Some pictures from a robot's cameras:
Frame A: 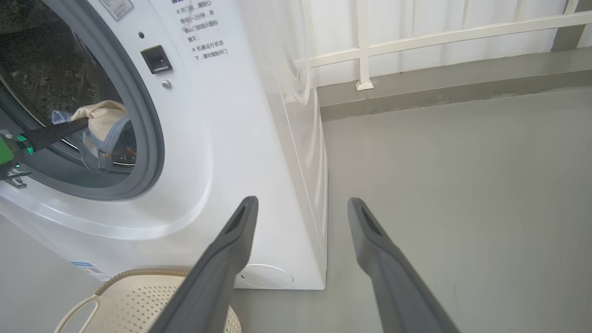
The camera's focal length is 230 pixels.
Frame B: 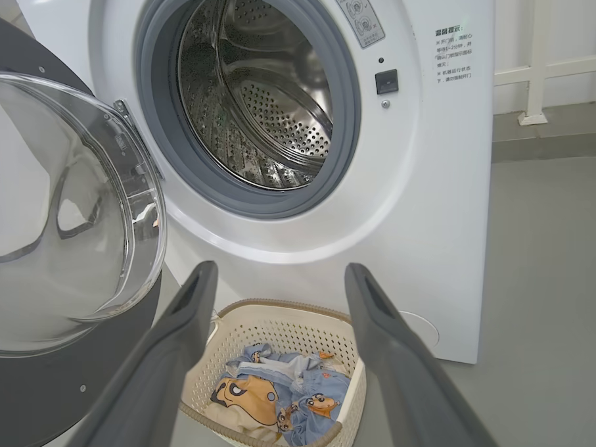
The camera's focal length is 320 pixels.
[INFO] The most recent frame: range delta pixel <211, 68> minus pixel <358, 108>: 31.9 cm.
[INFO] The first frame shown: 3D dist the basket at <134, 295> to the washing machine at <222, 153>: 42.8 cm.
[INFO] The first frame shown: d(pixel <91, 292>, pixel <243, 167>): 66.1 cm.
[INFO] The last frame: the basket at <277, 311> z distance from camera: 59.1 cm.
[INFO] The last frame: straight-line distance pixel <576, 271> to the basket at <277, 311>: 56.6 cm.
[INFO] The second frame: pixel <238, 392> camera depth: 50.5 cm.
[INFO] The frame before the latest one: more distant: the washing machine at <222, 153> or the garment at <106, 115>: The garment.
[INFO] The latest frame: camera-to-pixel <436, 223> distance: 39.6 cm.
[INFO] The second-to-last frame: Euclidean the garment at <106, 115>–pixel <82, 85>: 36.6 cm.
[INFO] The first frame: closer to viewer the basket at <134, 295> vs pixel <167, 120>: Pixel <167, 120>.
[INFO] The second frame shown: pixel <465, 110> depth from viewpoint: 31.6 cm.
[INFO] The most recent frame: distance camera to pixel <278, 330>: 60.8 cm.
